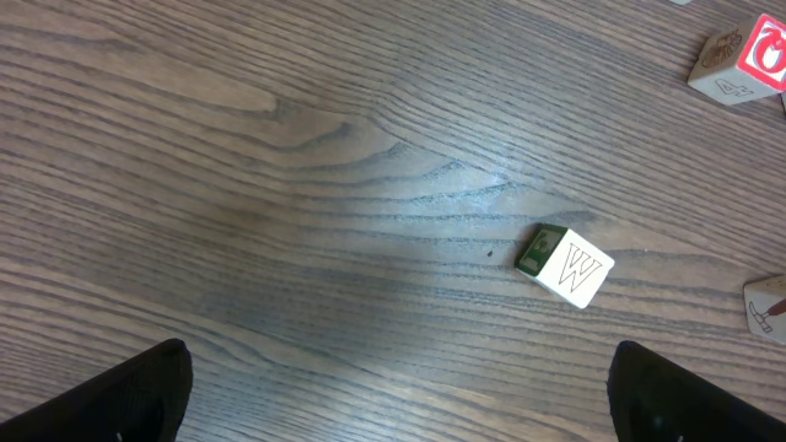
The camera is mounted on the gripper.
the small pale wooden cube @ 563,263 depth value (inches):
7.7
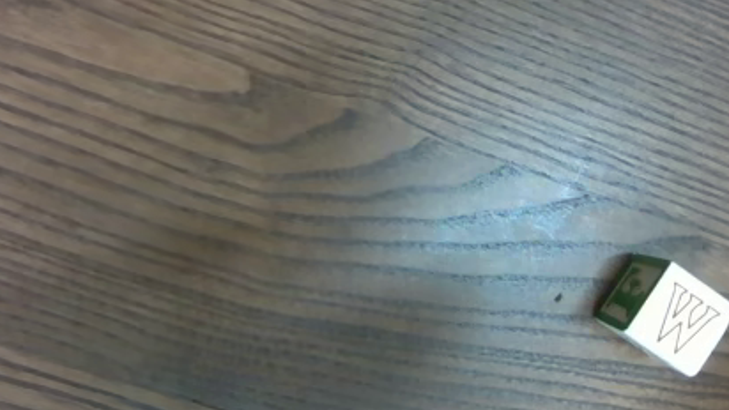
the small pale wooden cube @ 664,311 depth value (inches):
7.7
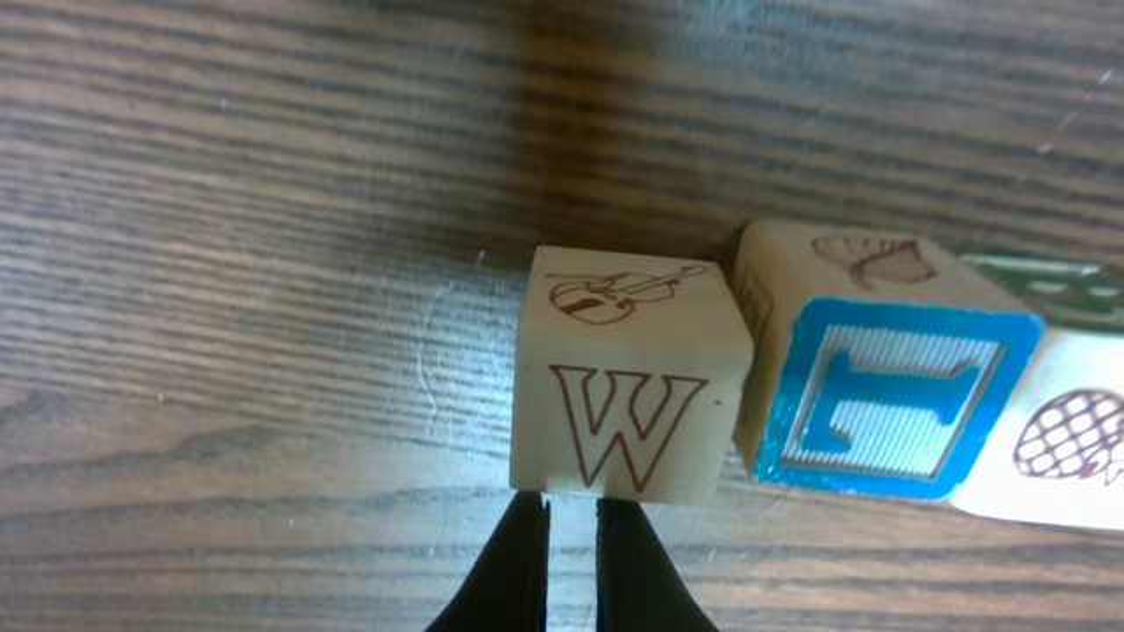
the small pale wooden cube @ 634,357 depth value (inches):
2.8
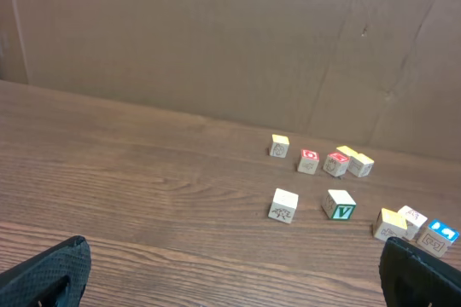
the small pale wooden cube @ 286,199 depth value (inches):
14.0
